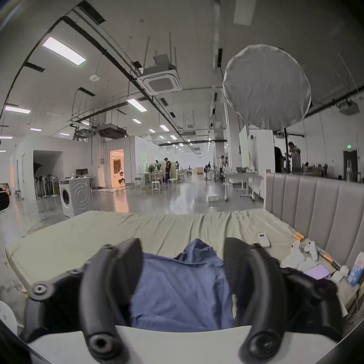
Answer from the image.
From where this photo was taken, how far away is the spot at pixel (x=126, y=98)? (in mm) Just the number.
5937

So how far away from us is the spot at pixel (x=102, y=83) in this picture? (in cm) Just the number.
444.9

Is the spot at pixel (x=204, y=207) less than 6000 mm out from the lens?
Yes.

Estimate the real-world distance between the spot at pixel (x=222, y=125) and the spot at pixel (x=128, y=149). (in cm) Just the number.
581.5

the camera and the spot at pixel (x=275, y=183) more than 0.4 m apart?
Yes.

